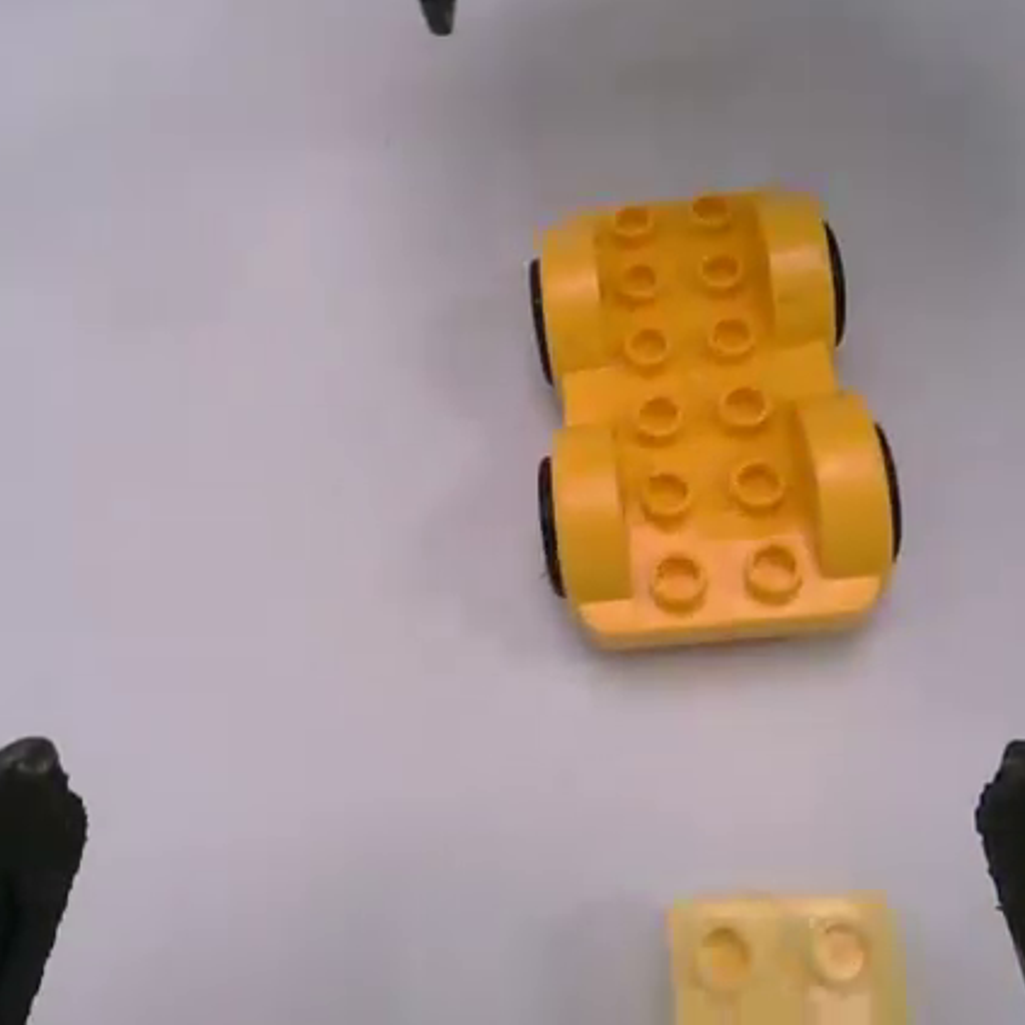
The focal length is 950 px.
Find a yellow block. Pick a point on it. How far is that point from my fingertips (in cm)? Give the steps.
Where the fingertips would meet: at (524, 796), depth ≈ 9.5 cm
Yellow block: at (766, 958), depth ≈ 13.1 cm
Ahead = object depth − fingertip depth = 13.1 − 9.5 = 3.6 cm
Right of the fingertips ≈ 3.4 cm
Down from the fingertips ≈ 3.6 cm
Distance = √(ahead² + right² + down²) = √(3.6² + 3.4² + 3.6²) = 6.1 cm
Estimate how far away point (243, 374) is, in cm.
22.5
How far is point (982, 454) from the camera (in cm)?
18.5
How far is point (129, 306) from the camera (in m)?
0.242
